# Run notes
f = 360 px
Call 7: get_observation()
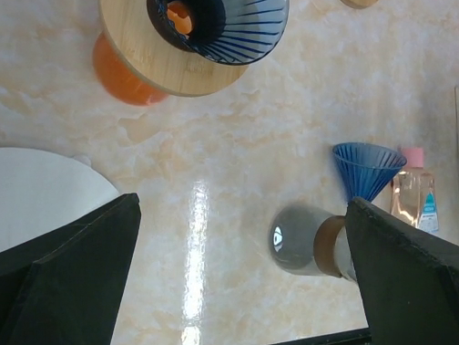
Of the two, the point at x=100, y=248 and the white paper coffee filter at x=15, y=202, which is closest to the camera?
The point at x=100, y=248

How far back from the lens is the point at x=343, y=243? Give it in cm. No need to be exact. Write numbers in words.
Thirty-five centimetres

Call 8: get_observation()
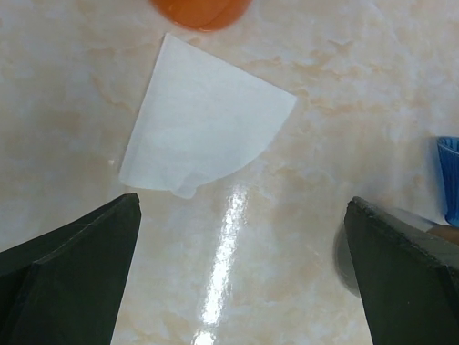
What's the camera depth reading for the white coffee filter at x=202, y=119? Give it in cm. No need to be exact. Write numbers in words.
Twenty-seven centimetres

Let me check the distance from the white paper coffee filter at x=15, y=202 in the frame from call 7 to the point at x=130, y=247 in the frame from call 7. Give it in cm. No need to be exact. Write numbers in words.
Twenty-four centimetres

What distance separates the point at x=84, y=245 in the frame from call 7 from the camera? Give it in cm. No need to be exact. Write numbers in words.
Ten centimetres

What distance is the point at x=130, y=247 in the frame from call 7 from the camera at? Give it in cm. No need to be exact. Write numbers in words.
Fourteen centimetres

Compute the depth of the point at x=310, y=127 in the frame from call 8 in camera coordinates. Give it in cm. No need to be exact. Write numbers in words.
Thirty-one centimetres

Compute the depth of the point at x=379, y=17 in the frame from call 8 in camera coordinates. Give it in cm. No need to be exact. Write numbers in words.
Thirty-four centimetres

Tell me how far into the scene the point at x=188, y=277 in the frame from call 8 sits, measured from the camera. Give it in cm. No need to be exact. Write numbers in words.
Twenty-seven centimetres

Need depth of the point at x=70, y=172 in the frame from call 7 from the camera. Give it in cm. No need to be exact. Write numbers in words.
Thirty-four centimetres

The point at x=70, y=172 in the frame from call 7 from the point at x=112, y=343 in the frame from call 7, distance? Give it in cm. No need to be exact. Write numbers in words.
Seventeen centimetres

